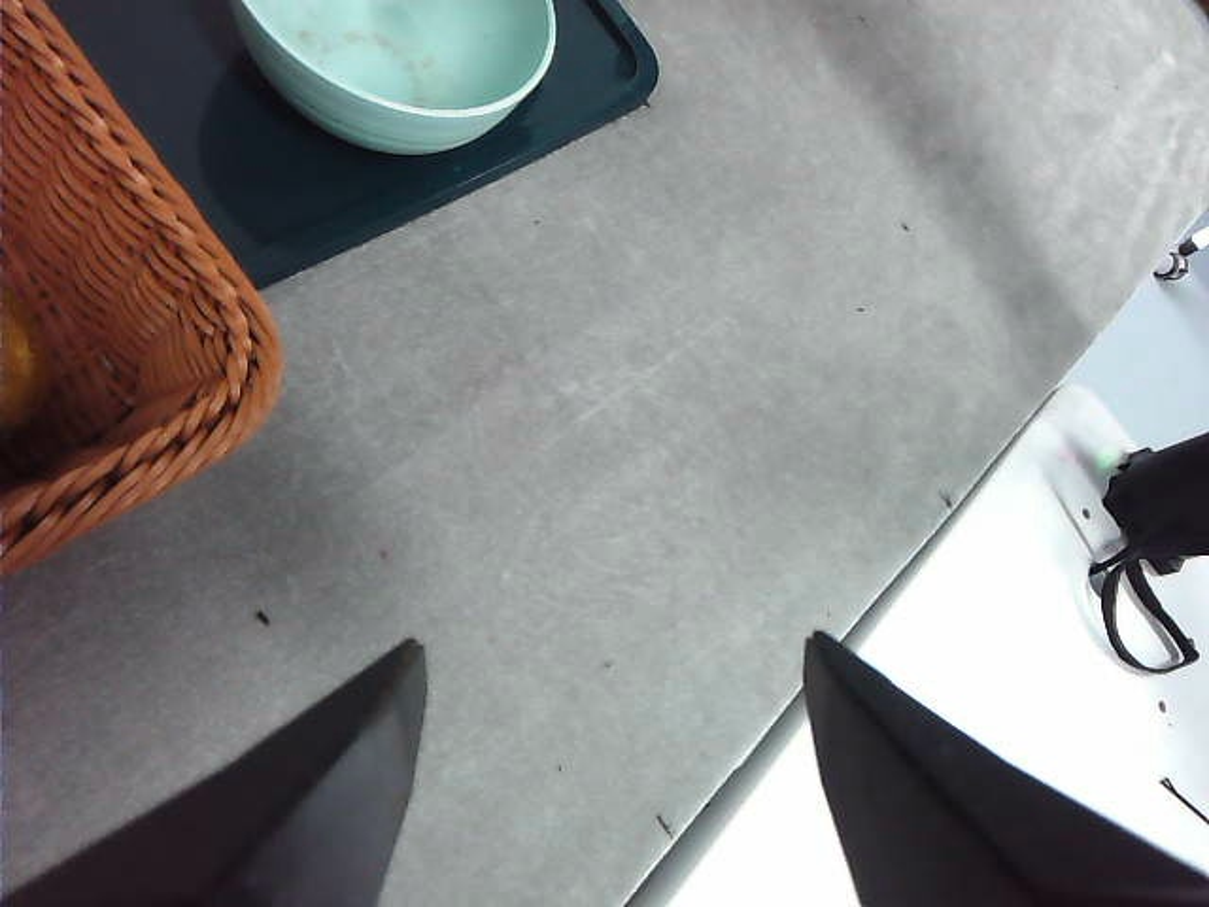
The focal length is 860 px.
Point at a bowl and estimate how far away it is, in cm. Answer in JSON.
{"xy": [401, 76], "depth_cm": 36.5}
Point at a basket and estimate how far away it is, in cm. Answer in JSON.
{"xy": [161, 350], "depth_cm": 25.6}
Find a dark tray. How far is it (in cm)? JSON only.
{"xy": [291, 197], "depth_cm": 32.4}
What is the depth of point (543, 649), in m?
0.316
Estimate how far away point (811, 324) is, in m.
0.431
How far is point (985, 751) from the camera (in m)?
0.088
